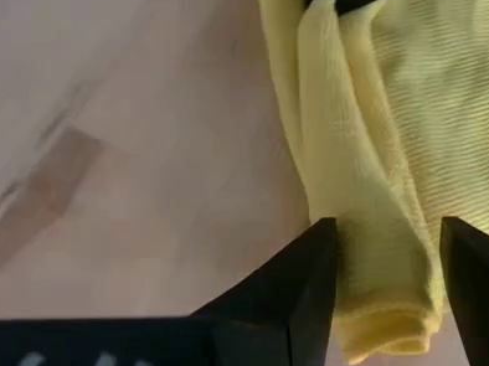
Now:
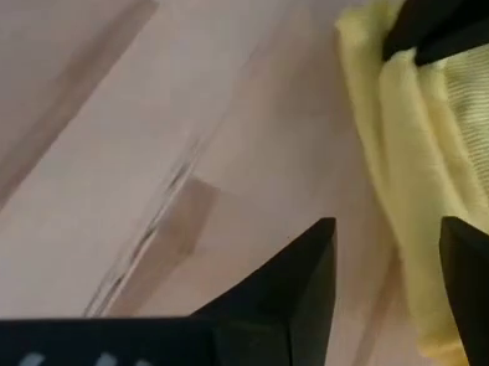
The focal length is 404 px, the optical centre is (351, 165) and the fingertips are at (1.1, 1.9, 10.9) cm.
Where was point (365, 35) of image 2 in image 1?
out of view
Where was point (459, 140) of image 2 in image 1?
[386, 98]
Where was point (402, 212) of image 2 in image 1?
[316, 173]
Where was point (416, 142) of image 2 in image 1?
[332, 95]
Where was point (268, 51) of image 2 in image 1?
out of view
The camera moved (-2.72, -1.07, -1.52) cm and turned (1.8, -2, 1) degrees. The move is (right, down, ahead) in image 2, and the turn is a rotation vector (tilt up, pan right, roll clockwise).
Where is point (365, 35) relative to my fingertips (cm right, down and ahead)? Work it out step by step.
In image 1: out of view, so can't triangulate
Depth by eye ≈ 17.3 cm
Right of the camera = (x − centre x) × depth / focal length = (365 − 351) × 17.3 / 404 = 0.6 cm
Down from the camera = (y − centre y) × depth / focal length = (35 − 165) × 17.3 / 404 = -5.6 cm
Offset = (right, down, depth) − fingertips = (0.6, -5.6, 17.3) − (1.1, 1.9, 10.9) = (-0.5, -7.5, 6.4) cm
Between the fingers? no
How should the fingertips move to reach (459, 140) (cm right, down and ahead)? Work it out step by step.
In image 1: (386, 98)
Lens distortion: small
With the camera's turn undone = (386, 98) rotated by (-1.8, 2, -1) degrees = (399, 110)
Parallax in x = 399 − 459 = -60 px
Pixels from centre = 399 − 351 = 48 px
Depth = (focal length × move right − pixels from centre × move ahead) / parallax = (404 × (-2.72) − 48 × (-1.52)) / (-60) = (-1098.88 − (-72.96)) / (-60) = -1025.92 / (-60) = 17.1 cm
Right of the camera = (x − centre x) × depth / focal length = (459 − 351) × 17.1 / 404 = 4.6 cm
Down from the camera = (y − centre y) × depth / focal length = (140 − 165) × 17.1 / 404 = -1.1 cm
Offset = (right, down, depth) − fingertips = (4.6, -1.1, 17.1) − (1.1, 1.9, 10.9) = (3.5, -3.0, 6.2) cm
Between the fingers? no
